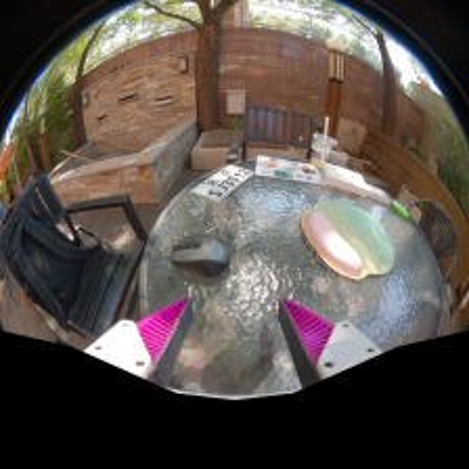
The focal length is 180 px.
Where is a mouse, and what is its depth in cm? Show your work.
Location: (202, 254)
Edge pixels: (195, 273), (207, 237)
Size in the image = sqrt((207 - 195)^2 + (273 - 237)^2) = 38 px
True size ≈ 5.7 cm
Depth = focal length * true size / size in the image = 180 * 5.7 / 38 = 27.0 cm
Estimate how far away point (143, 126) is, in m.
2.619
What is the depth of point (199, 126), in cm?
269.2
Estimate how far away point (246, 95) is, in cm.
250.3
